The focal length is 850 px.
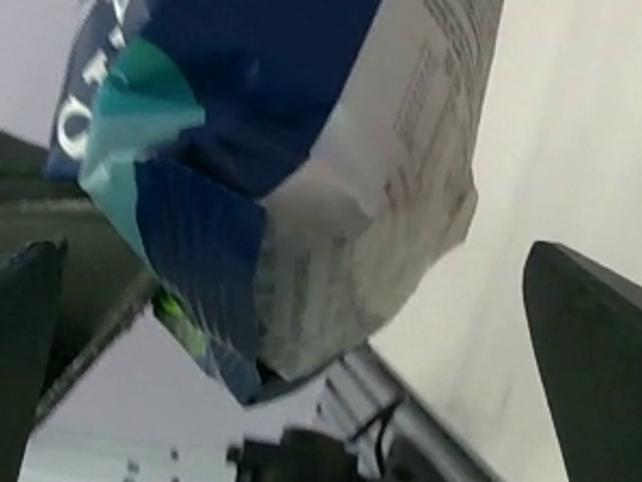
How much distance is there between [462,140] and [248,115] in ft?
0.152

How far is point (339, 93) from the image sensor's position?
0.112 m

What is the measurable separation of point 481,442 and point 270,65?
512 millimetres

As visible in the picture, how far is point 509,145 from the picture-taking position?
65.8 centimetres

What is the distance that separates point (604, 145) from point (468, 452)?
0.747 feet

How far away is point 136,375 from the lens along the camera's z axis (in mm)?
840

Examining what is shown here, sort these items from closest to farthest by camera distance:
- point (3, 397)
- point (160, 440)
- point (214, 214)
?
point (214, 214) → point (3, 397) → point (160, 440)

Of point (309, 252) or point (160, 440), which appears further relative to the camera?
point (160, 440)

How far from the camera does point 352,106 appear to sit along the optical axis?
0.369ft

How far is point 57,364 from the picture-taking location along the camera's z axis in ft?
0.653

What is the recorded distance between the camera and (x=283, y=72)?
0.357 ft

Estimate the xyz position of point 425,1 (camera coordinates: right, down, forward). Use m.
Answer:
(0.016, -0.037, 0.128)

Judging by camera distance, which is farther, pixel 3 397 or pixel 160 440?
pixel 160 440

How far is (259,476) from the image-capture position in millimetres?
540

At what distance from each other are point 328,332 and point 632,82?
462 millimetres

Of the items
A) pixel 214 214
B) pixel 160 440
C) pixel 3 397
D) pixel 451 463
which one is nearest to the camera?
pixel 214 214

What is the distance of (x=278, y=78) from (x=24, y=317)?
59 mm

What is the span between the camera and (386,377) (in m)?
0.758

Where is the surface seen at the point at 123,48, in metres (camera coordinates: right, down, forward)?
(-0.026, -0.025, 0.109)

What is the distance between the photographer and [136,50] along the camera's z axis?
0.106 meters

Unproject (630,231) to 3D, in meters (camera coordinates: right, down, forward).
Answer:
(0.177, -0.007, 0.491)

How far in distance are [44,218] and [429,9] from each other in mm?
99
